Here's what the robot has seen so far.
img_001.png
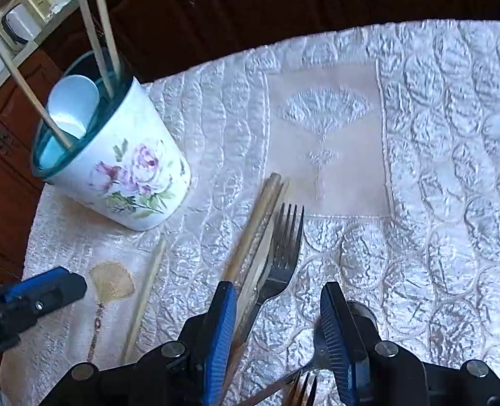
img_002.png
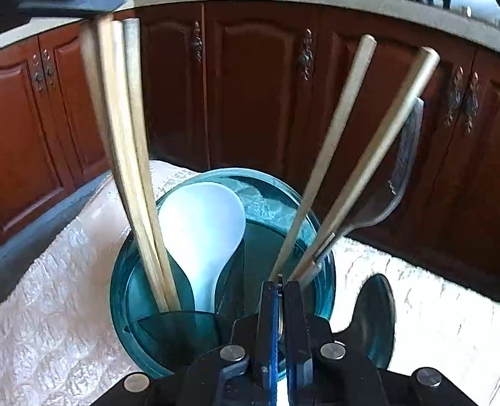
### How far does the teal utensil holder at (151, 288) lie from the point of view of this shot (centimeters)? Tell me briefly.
Maybe 17.5 cm.

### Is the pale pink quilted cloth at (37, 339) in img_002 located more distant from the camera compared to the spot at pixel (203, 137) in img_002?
Nope.

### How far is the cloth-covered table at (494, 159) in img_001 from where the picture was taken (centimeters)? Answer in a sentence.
I'd estimate 16.2 cm.

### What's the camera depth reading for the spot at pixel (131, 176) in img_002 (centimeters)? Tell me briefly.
Around 14.9 cm.

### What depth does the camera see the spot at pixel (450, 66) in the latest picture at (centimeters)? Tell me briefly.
54.9 cm, roughly.

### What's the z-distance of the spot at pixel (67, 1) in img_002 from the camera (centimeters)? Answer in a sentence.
I'd say 8.1 cm.

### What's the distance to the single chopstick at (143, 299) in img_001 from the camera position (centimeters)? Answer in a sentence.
The camera is 23.6 cm from the single chopstick at (143, 299) in img_001.

